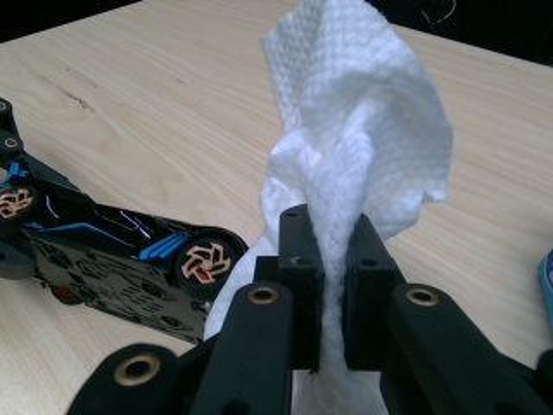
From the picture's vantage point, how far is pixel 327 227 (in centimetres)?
8.8

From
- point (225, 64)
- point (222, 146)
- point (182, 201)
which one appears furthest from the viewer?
point (225, 64)

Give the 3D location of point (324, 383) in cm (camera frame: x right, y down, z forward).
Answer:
(1.0, 3.8, 8.0)

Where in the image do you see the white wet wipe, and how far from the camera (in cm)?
(348, 156), 9.0 cm

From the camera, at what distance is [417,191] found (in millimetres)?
115

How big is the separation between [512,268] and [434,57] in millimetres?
264

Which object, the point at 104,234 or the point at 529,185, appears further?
the point at 529,185

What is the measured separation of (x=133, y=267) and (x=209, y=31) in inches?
14.94

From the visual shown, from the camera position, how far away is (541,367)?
2.08 inches

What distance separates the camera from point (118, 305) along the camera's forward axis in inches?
6.81

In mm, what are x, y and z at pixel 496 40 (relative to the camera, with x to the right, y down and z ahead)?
(878, -665, 1469)

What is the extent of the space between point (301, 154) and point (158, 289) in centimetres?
8.0

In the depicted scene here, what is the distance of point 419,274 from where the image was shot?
0.662ft

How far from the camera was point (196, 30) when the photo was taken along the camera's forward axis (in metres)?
0.446

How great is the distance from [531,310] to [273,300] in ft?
0.580

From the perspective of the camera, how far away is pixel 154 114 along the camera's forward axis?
31.7 centimetres

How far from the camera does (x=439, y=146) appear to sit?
105 mm

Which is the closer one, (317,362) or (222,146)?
(317,362)
